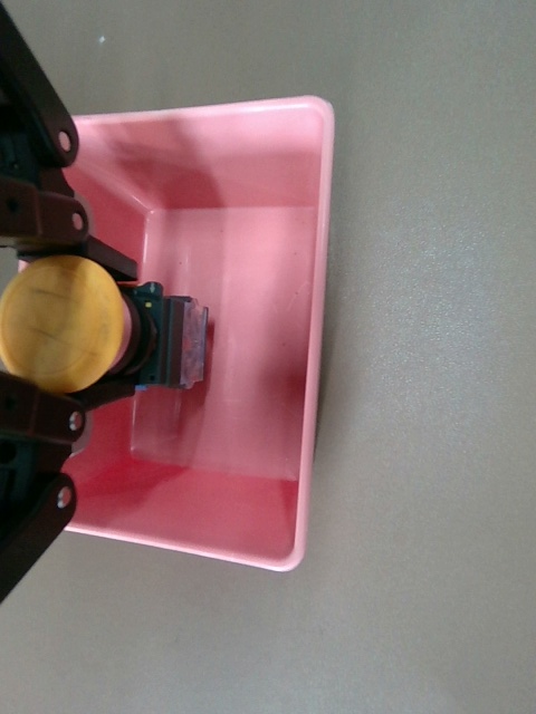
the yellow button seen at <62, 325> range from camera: 12 cm
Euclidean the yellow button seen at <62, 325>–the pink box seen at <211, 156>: 9 cm
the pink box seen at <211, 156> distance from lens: 16 cm
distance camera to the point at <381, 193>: 19 cm
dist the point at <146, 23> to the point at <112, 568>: 28 cm
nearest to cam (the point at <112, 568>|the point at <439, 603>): the point at <439, 603>
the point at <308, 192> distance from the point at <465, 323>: 9 cm
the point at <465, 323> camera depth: 18 cm
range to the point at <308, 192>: 18 cm
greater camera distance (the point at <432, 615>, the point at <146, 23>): the point at <146, 23>
